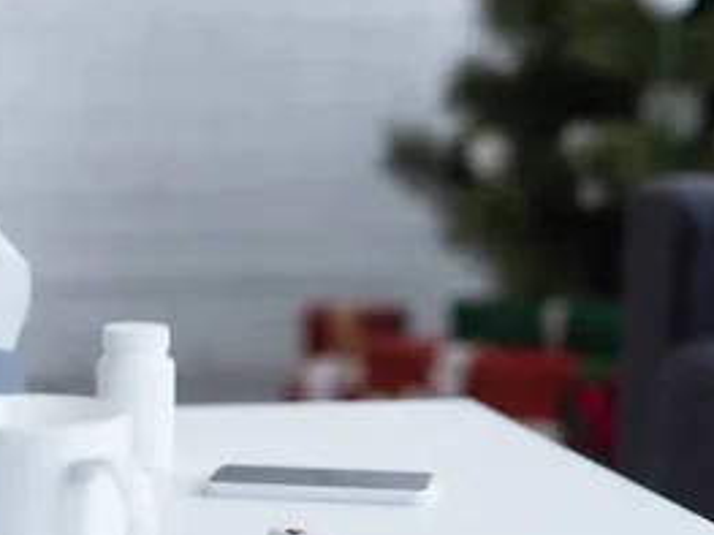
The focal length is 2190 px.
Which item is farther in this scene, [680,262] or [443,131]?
[443,131]

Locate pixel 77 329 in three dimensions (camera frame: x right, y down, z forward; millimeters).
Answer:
(-512, 114, 4003)

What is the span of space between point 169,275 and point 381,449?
8.16ft

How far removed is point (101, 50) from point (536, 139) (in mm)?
913

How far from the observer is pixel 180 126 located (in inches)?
158

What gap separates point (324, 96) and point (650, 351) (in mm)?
1700

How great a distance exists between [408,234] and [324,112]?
0.28 meters

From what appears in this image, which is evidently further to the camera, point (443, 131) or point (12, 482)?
point (443, 131)

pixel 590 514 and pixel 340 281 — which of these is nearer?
pixel 590 514

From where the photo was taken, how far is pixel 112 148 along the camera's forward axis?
398 cm

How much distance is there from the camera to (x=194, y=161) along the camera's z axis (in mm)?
4020

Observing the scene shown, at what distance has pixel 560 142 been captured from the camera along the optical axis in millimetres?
3431

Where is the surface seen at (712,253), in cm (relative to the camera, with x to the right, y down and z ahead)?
(38, -1, 237)

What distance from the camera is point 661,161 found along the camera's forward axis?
127 inches

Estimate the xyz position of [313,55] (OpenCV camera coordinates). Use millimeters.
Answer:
(-80, -391, 4043)

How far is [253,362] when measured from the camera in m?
4.08

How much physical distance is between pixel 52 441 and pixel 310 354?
271 cm

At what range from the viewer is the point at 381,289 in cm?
413

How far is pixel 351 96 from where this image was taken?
4067 mm

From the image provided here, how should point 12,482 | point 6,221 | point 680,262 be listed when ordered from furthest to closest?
1. point 6,221
2. point 680,262
3. point 12,482

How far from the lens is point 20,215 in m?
3.96

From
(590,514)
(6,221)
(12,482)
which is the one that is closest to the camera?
(12,482)

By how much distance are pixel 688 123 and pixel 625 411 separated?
34.2 inches
